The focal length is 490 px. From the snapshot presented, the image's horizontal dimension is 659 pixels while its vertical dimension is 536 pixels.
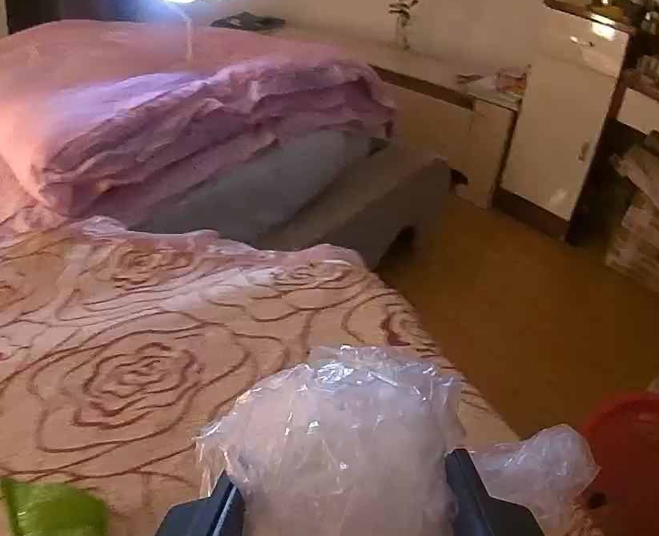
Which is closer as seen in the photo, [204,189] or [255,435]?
[255,435]

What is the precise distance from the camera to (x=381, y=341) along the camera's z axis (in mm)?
312

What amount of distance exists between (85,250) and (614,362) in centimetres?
126.5

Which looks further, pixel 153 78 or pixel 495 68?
pixel 495 68

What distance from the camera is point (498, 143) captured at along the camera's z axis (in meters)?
1.600

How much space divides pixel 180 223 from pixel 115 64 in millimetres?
470

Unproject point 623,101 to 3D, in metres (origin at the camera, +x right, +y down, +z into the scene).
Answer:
(0.871, -0.539, 1.250)

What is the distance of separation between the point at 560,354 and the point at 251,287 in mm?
1068

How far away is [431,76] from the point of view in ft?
5.729

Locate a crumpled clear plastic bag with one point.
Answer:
(339, 452)

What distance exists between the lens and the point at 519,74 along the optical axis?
1518 mm

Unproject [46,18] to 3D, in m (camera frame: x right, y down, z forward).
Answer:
(-2.071, -1.941, 2.899)

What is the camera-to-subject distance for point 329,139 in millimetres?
1087

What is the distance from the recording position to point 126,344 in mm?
291

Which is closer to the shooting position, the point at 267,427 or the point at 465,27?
the point at 267,427

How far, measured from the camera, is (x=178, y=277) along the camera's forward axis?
1.224ft

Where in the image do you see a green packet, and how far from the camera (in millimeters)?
(54, 525), 170 millimeters

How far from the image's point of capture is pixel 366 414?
10.6 cm

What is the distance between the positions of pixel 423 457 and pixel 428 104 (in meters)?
1.767
